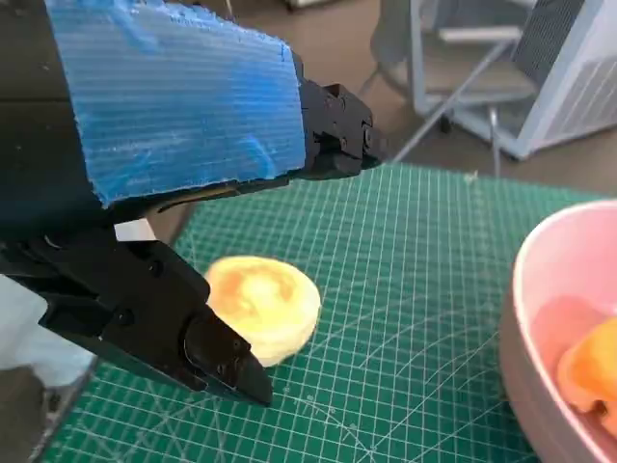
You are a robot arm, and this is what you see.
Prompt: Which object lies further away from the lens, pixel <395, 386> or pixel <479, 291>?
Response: Pixel <479, 291>

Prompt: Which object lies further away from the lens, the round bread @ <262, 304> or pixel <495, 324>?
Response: Pixel <495, 324>

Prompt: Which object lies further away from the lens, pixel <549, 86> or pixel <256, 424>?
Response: Pixel <549, 86>

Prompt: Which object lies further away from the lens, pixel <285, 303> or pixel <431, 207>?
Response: Pixel <431, 207>

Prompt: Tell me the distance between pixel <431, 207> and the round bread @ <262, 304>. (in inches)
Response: 7.8 inches

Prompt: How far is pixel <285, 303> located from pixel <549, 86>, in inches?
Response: 55.3 inches

